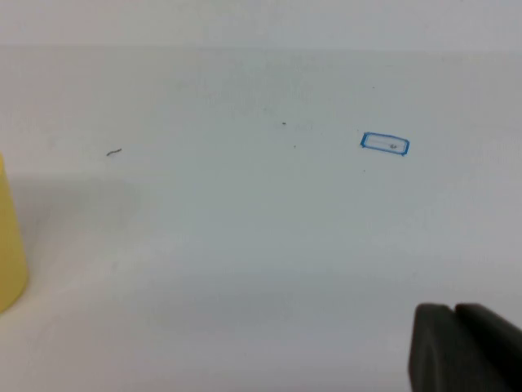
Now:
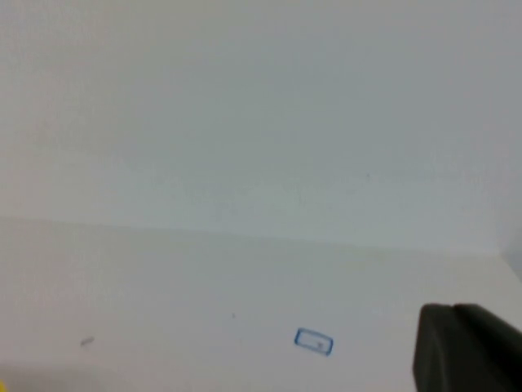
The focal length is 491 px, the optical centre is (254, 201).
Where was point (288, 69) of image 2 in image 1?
out of view
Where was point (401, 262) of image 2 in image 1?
[485, 65]
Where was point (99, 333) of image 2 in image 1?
[126, 146]
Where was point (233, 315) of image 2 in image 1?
[283, 124]
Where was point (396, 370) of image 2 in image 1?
[492, 167]
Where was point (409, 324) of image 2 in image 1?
[502, 123]
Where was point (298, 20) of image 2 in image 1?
out of view
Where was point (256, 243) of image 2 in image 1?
[304, 57]
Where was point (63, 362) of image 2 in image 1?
[86, 173]
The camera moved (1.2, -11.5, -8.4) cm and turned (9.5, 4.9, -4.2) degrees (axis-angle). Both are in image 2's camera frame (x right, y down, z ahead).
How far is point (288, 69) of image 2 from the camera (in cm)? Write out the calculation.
In image 1: out of view, so can't triangulate
Depth ~ 53.7 cm
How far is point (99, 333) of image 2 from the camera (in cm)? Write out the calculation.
In image 1: (126, 146)
Lens distortion: small
Corrected for the turn = (126, 146) rotated by (-9.5, -4.9, 4.2) degrees = (82, 216)
Shift in y = 216 - 333 = -117 px
Pixels from centre = 216 - 201 = 15 px
Depth = (focal length * move down - pixels from centre * move ahead) / shift = (491 * (-11.5) - 15 * (-8.4)) / (-117) = (-5646.5 - (-126)) / (-117) = -5520.5 / (-117) = 47.2 cm
